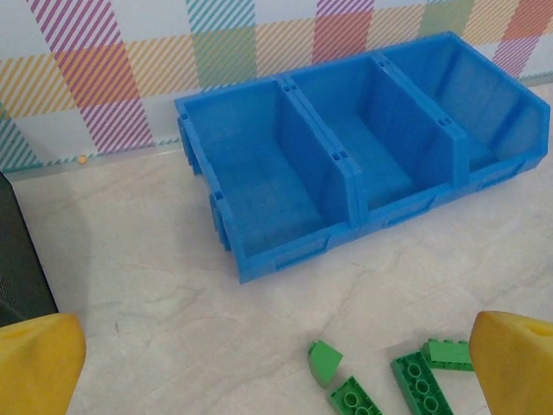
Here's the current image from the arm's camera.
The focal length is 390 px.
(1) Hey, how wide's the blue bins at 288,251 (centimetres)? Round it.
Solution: Roughly 25 centimetres.
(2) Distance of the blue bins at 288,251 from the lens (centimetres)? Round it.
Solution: I'd estimate 43 centimetres.
